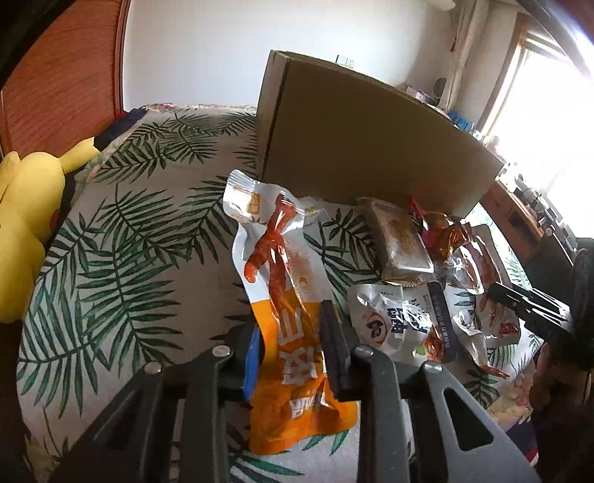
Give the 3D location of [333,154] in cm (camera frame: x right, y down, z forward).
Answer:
(3.0, -7.2, 18.0)

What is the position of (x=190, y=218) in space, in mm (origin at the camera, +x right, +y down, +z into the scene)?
(-84, -19, 167)

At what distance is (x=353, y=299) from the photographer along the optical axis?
14.9cm

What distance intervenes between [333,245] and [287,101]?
0.117 meters

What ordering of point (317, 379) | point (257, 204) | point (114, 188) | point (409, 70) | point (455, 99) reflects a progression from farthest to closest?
point (409, 70) → point (455, 99) → point (114, 188) → point (257, 204) → point (317, 379)

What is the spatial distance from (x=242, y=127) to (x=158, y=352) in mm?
306

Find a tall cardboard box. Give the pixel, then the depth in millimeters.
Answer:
(363, 148), 177 millimeters

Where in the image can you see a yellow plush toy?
[22, 220]

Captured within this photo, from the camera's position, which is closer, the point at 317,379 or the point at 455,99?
the point at 317,379

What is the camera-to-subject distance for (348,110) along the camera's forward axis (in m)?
0.149

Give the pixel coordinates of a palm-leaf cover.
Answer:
(127,238)

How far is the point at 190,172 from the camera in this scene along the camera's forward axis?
8.09 inches

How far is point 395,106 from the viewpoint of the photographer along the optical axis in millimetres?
146

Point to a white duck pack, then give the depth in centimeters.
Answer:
(405,325), 13.0 centimeters

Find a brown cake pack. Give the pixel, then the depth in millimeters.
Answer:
[404, 246], 182 millimeters

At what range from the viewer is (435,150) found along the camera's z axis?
182 millimetres

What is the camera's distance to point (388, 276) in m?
0.165

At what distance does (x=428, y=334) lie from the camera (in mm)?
133

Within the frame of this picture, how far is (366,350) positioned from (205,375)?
0.187 feet

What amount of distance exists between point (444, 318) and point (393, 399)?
127 mm

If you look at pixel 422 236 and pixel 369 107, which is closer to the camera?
pixel 369 107

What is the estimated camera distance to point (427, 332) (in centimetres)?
13.3

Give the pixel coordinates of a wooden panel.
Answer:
(59,81)
